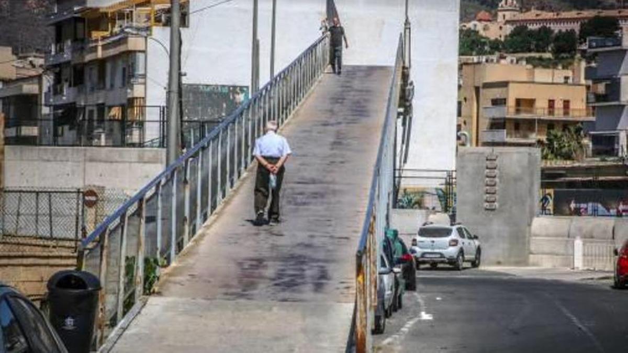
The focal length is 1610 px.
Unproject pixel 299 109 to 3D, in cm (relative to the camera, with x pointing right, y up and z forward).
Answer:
(-35, 164, 3897)

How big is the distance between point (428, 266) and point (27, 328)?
44417 millimetres

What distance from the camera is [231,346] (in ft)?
55.2

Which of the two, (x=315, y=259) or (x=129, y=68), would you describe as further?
(x=129, y=68)

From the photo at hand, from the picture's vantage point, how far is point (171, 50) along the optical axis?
1126 inches

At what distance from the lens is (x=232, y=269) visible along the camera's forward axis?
2058 cm

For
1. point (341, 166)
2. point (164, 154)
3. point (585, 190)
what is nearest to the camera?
point (341, 166)

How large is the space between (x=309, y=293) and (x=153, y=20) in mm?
58381

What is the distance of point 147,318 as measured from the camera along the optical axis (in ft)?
59.6

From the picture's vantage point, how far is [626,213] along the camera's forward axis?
61.6m

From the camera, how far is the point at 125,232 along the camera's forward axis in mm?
18125

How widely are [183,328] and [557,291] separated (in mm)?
18021

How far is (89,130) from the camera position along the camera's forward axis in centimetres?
5309

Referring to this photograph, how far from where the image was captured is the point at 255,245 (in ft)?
72.8

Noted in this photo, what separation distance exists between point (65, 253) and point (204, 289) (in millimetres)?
20700

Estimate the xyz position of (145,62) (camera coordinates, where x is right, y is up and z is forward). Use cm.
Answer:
(-802, 542, 7631)

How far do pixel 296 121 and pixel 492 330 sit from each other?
13037 mm

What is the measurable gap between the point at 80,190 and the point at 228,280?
2627 centimetres

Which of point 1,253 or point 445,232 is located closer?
point 1,253

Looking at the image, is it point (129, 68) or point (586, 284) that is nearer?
point (586, 284)

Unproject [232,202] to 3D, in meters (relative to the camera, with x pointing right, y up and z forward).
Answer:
(-1.33, -0.42, 26.14)

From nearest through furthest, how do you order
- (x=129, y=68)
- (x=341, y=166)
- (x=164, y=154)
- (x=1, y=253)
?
1. (x=341, y=166)
2. (x=1, y=253)
3. (x=164, y=154)
4. (x=129, y=68)

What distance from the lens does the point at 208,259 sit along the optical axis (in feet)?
69.8
